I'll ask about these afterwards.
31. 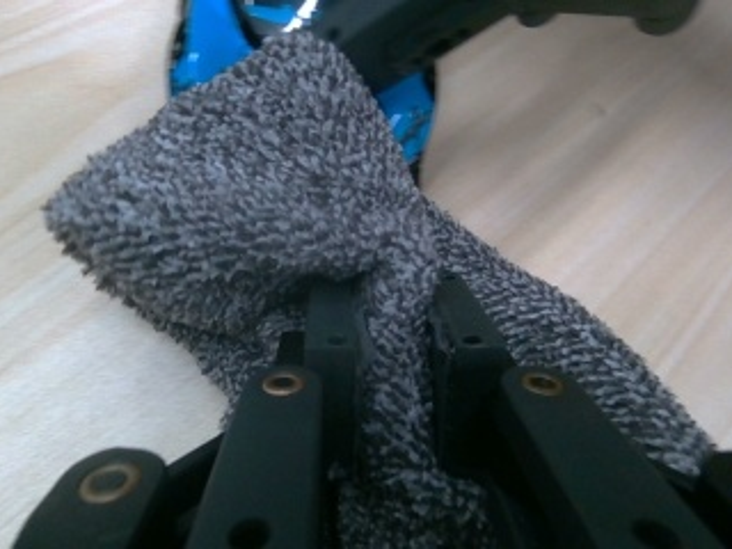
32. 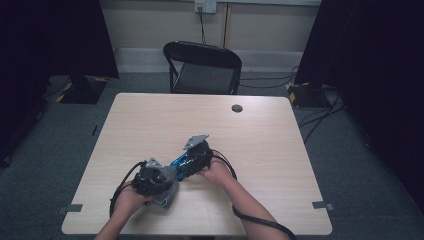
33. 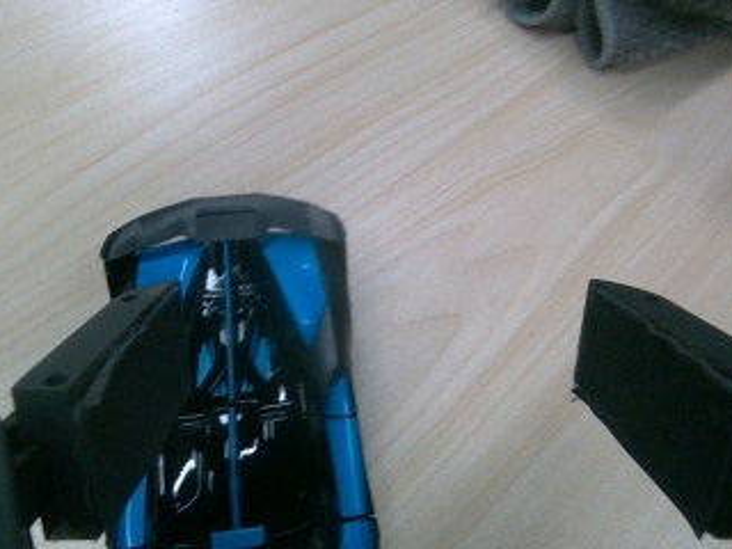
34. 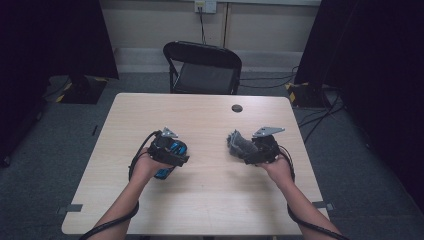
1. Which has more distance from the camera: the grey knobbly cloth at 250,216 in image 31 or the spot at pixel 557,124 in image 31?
Looks like the spot at pixel 557,124 in image 31.
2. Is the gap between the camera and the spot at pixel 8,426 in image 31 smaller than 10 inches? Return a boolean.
True
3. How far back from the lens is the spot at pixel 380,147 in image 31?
It's 3.5 inches away.
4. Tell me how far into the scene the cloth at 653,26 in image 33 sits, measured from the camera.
I'd estimate 8.7 inches.
